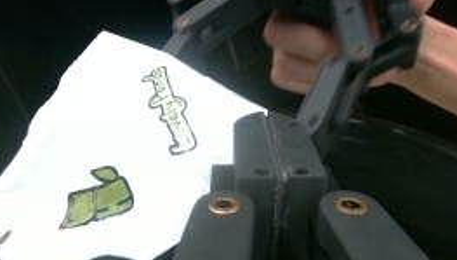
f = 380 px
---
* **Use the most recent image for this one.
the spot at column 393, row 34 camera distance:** 14 centimeters
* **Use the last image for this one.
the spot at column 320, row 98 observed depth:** 13 centimeters
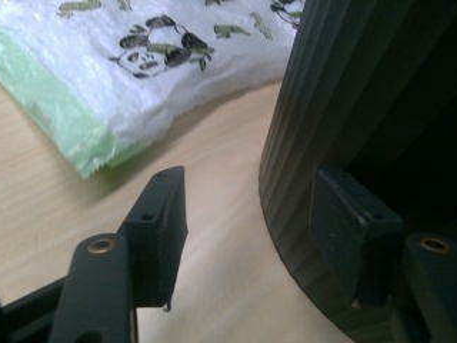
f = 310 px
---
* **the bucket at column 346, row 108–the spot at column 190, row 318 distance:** 11 centimeters
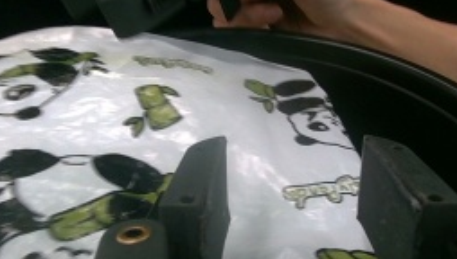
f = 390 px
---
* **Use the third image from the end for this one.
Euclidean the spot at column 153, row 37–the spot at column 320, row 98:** 126 centimeters
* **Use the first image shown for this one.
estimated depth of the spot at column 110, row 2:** 129 centimeters
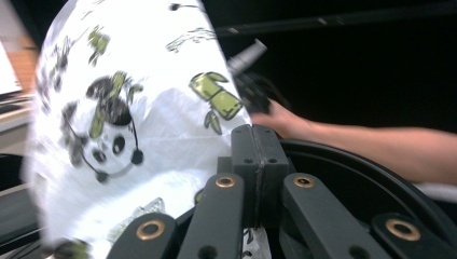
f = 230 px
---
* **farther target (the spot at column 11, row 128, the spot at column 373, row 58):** the spot at column 11, row 128
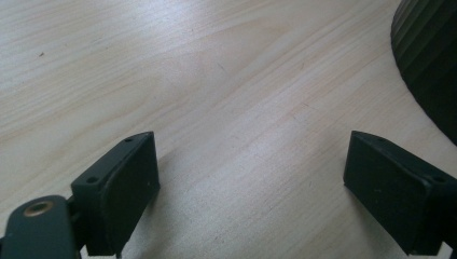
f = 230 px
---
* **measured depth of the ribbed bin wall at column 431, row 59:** 11 centimeters
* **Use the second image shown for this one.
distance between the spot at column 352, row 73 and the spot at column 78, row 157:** 13 centimeters
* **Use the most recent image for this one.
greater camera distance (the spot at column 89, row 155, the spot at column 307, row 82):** the spot at column 307, row 82
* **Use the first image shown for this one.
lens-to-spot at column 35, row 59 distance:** 149 centimeters
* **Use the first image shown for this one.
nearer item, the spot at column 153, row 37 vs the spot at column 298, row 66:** the spot at column 298, row 66
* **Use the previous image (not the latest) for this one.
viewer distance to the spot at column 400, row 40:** 97 centimeters
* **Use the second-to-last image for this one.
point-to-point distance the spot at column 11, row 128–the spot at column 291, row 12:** 158 centimeters
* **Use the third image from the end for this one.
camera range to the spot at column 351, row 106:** 26 centimeters
